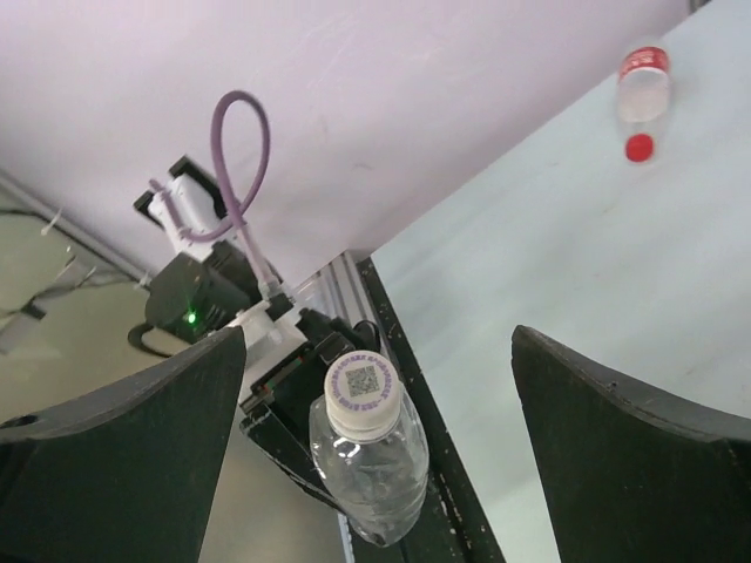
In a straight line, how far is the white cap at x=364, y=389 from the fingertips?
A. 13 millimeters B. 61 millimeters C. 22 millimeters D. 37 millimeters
D.
